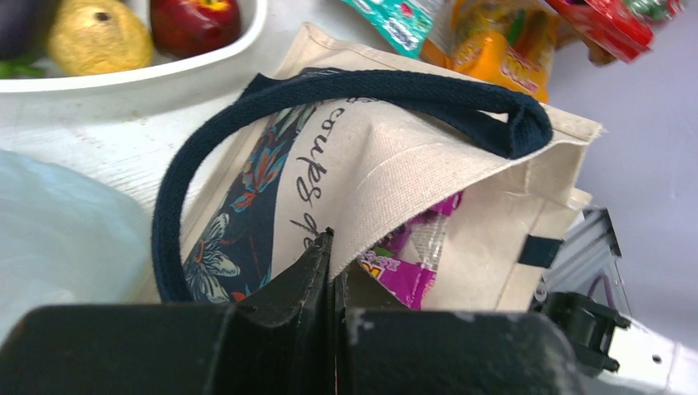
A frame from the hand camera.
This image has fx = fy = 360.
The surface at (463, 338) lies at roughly 3.1 cm from the camera.
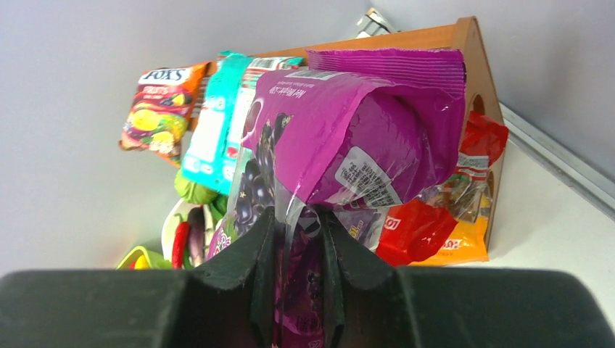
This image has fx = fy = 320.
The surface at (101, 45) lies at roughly 49.4 cm from the camera.
